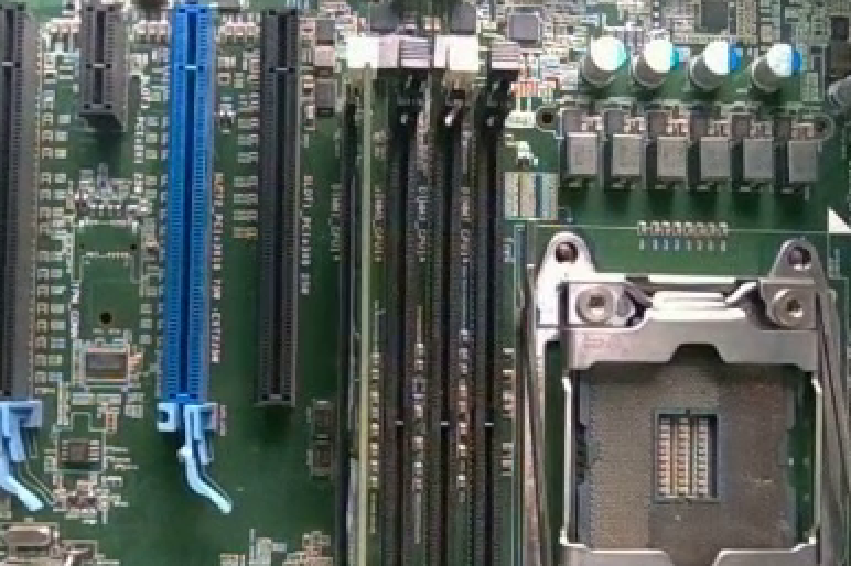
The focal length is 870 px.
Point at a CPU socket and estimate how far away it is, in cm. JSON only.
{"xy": [684, 415], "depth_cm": 20.3}
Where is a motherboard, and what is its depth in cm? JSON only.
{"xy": [274, 280], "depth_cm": 20.0}
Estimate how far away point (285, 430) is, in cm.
20.4
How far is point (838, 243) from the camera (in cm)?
20.8
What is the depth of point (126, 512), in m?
0.202
